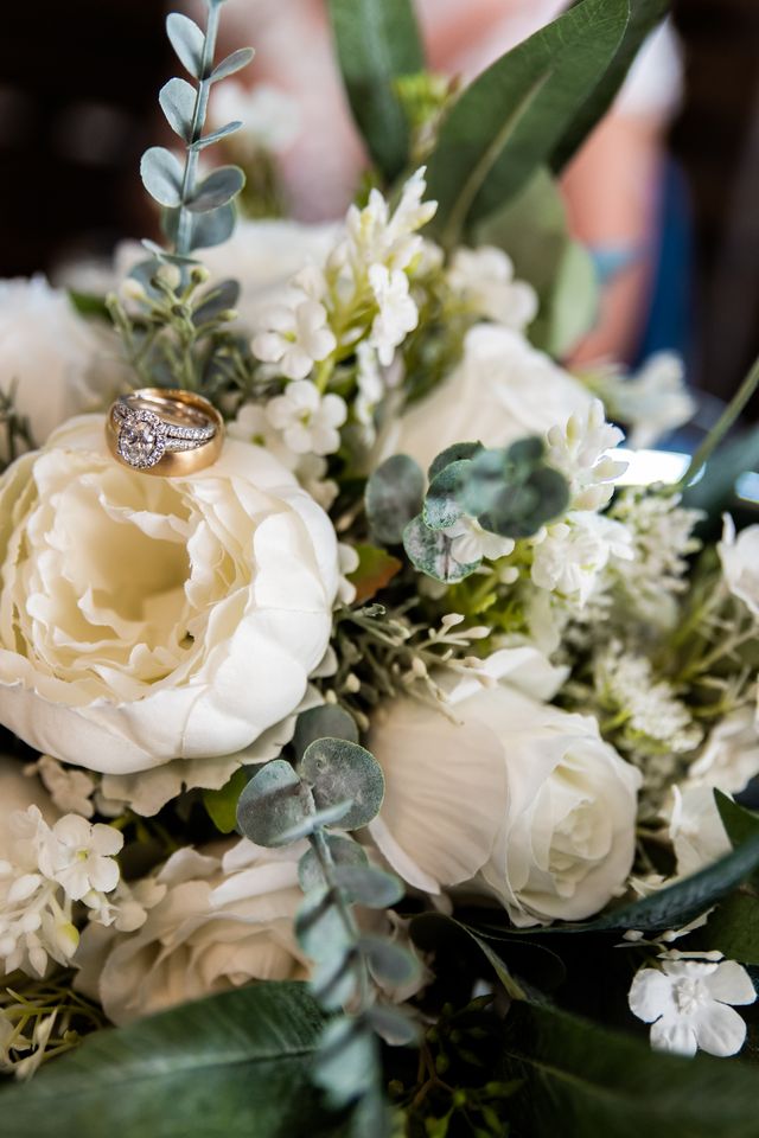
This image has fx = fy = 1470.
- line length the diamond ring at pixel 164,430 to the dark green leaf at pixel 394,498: 4.8cm
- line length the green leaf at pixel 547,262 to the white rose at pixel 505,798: 17.3cm
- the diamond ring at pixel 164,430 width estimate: 2.2cm
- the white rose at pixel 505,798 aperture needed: 5.6cm
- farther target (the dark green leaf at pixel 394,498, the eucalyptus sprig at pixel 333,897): The dark green leaf
